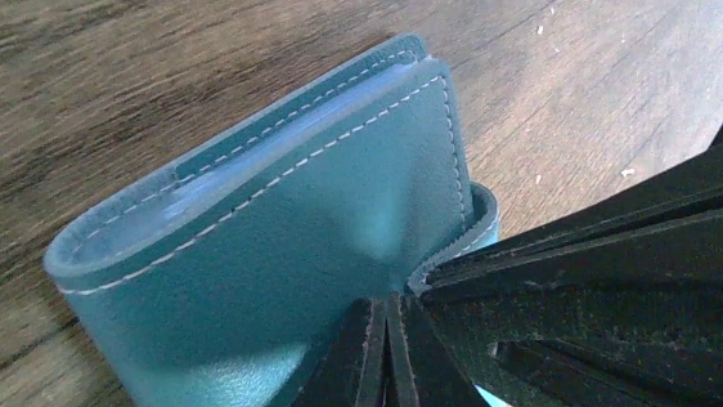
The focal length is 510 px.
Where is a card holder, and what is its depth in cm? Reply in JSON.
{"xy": [214, 276], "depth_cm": 7.2}
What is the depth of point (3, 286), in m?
0.064
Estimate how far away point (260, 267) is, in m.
0.077
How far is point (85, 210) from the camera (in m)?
0.070
